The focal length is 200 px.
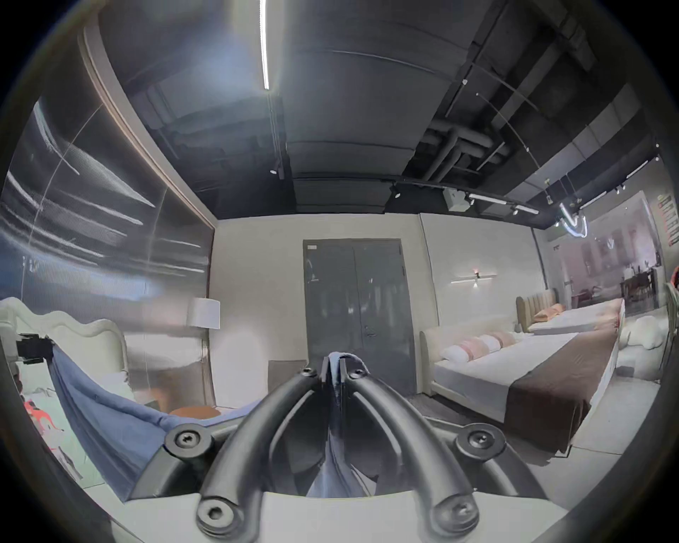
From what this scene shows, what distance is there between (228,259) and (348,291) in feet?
5.784

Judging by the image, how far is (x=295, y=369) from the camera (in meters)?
1.682

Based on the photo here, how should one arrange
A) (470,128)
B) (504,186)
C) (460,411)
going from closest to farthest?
(460,411) < (470,128) < (504,186)

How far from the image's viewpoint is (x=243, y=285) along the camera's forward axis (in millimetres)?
2523

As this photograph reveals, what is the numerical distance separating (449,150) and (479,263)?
1.965 metres

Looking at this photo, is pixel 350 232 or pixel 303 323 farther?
pixel 350 232

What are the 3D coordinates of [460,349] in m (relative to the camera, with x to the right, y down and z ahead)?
(1.512, 0.958, 2.115)

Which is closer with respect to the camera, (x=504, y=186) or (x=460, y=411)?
(x=460, y=411)

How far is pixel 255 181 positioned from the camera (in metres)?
2.944

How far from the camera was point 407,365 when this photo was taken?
2.505 m

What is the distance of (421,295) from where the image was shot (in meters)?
2.766

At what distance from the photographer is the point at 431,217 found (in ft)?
10.184

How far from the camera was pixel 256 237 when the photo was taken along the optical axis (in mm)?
2714

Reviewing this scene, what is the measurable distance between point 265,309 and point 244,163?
2404 mm

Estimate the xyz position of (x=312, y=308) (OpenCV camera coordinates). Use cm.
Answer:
(-34.7, 45.9, 256.5)

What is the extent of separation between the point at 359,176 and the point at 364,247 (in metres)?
1.026

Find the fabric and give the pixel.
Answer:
(336, 374)

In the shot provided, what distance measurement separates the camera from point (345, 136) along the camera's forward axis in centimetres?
159.8
